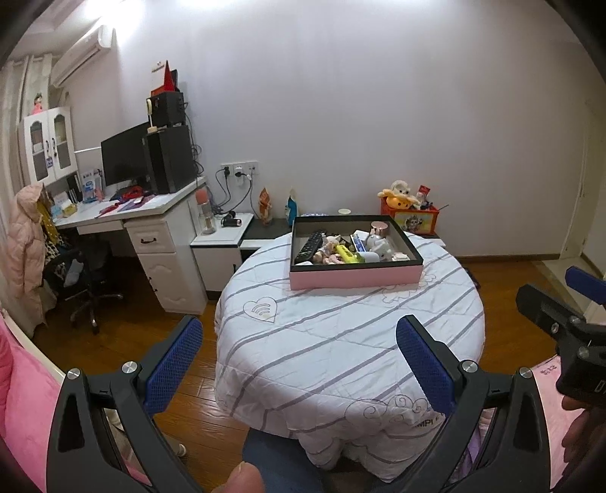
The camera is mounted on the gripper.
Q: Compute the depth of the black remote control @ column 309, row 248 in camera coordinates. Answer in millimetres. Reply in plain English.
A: From the viewpoint of this photo, the black remote control @ column 309, row 248 is 560 millimetres away.
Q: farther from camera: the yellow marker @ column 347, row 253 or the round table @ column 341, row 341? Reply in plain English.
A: Measured from the camera, the farther of the yellow marker @ column 347, row 253 and the round table @ column 341, row 341 is the yellow marker.
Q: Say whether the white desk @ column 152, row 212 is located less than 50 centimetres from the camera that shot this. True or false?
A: False
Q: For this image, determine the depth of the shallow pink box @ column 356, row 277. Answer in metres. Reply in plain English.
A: The shallow pink box @ column 356, row 277 sits 0.455 metres from the camera.
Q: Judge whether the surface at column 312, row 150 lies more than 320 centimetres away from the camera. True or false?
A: False
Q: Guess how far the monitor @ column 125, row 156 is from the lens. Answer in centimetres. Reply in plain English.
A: Along the camera's viewing axis, the monitor @ column 125, row 156 is 118.1 centimetres out.
